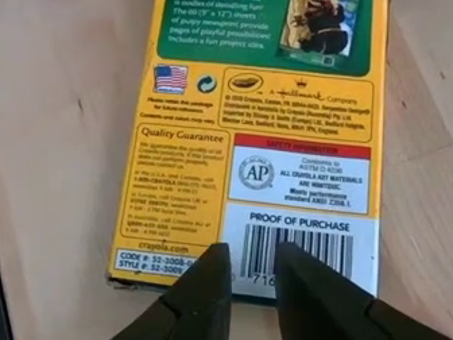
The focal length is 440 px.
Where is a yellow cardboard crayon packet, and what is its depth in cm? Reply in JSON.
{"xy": [255, 154], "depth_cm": 12.8}
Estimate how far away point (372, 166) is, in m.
0.125
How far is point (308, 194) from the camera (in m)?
0.125
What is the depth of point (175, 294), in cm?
7.6
